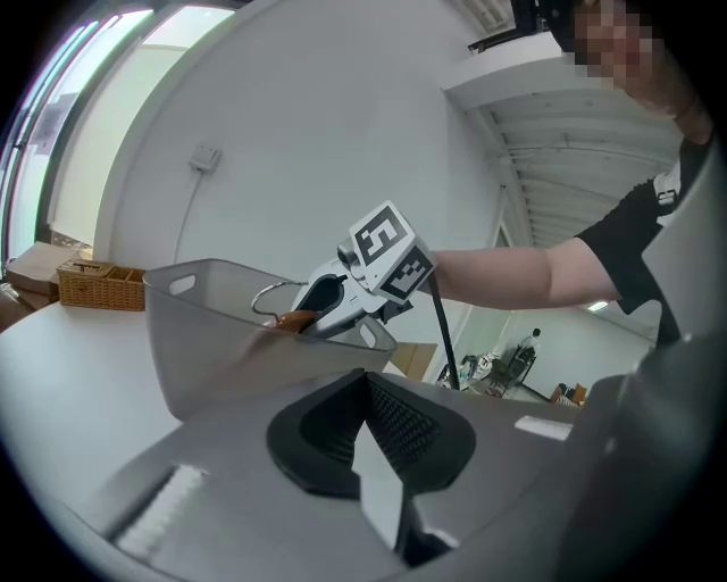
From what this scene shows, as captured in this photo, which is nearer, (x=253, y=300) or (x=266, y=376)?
(x=266, y=376)

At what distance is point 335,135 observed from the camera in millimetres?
535

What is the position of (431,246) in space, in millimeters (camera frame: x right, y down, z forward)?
(424, -264, 1002)

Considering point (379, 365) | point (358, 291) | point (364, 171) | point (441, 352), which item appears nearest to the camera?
point (358, 291)

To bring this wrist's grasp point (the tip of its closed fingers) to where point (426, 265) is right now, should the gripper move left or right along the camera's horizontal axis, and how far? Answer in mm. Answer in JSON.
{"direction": "right", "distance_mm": 58}

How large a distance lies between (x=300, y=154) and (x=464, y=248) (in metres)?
1.275

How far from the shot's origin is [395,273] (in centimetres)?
15.5

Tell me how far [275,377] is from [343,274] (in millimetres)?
154

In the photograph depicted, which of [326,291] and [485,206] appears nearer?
[326,291]

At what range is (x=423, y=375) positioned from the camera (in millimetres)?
1434

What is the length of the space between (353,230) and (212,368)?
235mm

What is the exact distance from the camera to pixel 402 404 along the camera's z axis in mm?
71

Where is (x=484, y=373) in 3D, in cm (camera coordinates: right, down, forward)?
(257.2, 179.7, 294.9)

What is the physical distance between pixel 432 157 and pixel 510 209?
65.55 inches

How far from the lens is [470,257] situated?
0.777 feet

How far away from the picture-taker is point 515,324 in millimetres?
3378

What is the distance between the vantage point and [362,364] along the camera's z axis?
0.214 m

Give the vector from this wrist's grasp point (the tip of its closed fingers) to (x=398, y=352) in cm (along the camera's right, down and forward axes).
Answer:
(23.6, 39.0, 101.0)

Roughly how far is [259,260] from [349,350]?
527mm

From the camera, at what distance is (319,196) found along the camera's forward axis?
590 mm

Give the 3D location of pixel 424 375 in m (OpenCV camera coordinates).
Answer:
(0.605, 0.858, 1.521)

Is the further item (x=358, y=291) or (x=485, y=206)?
(x=485, y=206)

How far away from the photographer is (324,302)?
25.3 cm

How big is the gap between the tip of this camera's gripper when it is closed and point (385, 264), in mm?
87

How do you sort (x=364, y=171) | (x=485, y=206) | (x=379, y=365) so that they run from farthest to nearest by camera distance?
1. (x=485, y=206)
2. (x=364, y=171)
3. (x=379, y=365)

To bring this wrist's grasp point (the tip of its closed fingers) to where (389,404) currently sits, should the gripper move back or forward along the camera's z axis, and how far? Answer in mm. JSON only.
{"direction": "back", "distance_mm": 30}

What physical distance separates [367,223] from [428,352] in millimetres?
1435
